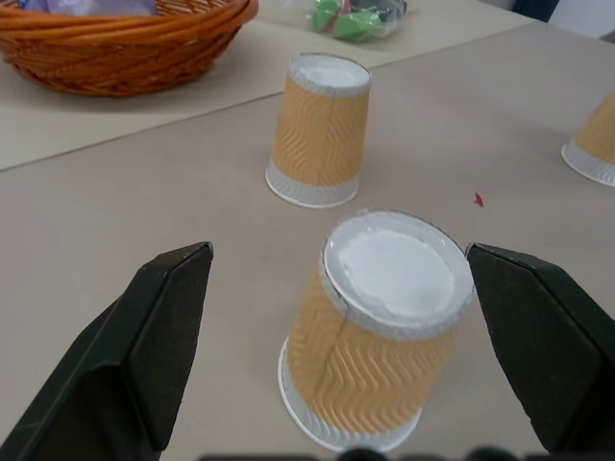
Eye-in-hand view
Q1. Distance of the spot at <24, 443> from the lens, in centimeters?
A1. Roughly 4.9 centimeters.

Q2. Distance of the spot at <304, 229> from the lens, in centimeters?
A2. Roughly 25.2 centimeters.

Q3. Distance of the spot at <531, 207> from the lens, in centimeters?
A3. Roughly 29.7 centimeters.

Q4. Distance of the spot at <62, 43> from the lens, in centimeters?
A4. Roughly 26.9 centimeters.

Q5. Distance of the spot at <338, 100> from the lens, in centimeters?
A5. Roughly 22.5 centimeters.

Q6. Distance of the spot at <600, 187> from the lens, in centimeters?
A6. Roughly 33.1 centimeters.

